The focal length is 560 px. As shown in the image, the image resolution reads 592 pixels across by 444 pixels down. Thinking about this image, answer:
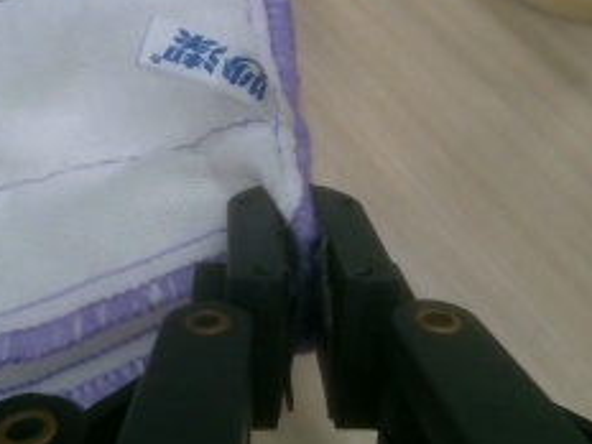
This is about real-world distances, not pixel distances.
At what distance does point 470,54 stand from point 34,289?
0.406 ft

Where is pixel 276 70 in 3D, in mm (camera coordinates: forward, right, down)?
(112, -4, -31)

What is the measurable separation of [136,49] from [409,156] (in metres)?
0.072

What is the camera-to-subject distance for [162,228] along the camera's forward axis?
10.4 centimetres

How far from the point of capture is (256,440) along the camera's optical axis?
124 millimetres

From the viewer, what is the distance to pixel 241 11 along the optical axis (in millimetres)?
121

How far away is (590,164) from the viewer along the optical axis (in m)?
0.147

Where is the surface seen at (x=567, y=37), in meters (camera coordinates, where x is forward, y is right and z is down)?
(0.156, 0.073, -0.051)

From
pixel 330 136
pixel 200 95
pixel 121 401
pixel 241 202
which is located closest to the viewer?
pixel 121 401

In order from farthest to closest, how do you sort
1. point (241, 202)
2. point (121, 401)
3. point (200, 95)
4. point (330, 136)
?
point (330, 136)
point (200, 95)
point (241, 202)
point (121, 401)

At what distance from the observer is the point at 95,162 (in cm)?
11.7

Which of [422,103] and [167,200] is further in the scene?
[422,103]

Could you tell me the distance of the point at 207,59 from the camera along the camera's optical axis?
0.115 m

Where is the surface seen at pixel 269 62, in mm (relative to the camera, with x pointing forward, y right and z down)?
(113, -6, -33)

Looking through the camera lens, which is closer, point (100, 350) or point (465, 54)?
point (100, 350)

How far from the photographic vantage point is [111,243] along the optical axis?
105mm

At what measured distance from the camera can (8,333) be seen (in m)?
0.098

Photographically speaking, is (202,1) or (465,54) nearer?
(202,1)

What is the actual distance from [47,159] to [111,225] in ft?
0.087

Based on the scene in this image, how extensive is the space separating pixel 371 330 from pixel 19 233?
75mm

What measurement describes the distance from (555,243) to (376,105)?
0.055m

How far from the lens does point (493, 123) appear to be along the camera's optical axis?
148mm

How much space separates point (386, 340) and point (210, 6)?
0.087 meters
